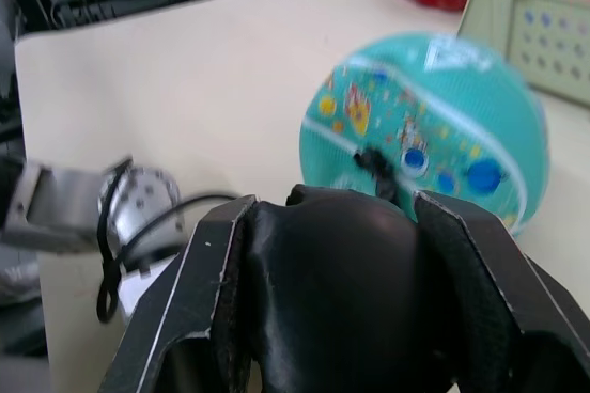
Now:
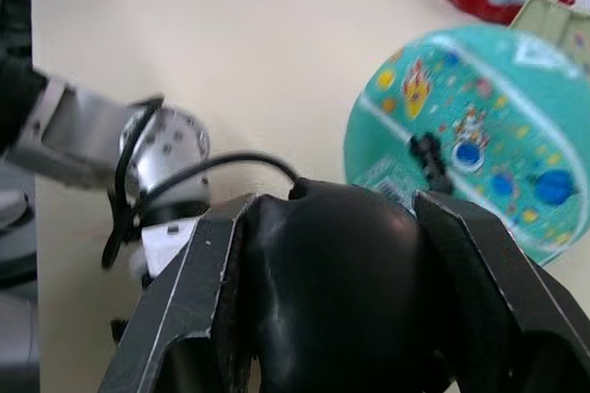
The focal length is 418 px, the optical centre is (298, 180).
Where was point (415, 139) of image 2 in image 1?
[358, 154]
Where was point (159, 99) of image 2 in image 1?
[128, 161]
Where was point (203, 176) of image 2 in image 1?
[176, 222]
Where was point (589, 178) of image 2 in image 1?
[516, 162]
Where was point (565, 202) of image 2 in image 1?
[498, 187]
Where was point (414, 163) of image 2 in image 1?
[365, 176]
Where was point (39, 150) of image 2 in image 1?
[25, 227]
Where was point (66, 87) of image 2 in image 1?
[42, 167]
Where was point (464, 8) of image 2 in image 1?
[425, 4]
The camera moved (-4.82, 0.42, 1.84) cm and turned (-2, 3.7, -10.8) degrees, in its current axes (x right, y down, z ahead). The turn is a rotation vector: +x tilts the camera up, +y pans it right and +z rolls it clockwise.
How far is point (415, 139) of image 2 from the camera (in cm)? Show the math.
In image 1: (358, 154)
Lens distortion: small
With the camera's turn undone = (358, 154) rotated by (2, -3.7, 10.8) degrees = (336, 149)
Shift in x = 336 - 415 = -79 px
Pixels from centre = 336 - 298 = 38 px
Depth = (focal length * move right - pixels from centre * move ahead) / shift = (418 * (-4.82) - 38 * 1.84) / (-79) = (-2014.76 - 69.92) / (-79) = -2084.68 / (-79) = 26.4 cm
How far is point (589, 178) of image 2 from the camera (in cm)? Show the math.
In image 1: (516, 162)
Lens distortion: small
With the camera's turn undone = (516, 162) rotated by (2, -3.7, 10.8) degrees = (484, 186)
Shift in x = 484 - 589 = -105 px
Pixels from centre = 484 - 298 = 186 px
Depth = (focal length * move right - pixels from centre * move ahead) / shift = (418 * (-4.82) - 186 * 1.84) / (-105) = (-2014.76 - 342.24) / (-105) = -2357 / (-105) = 22.4 cm
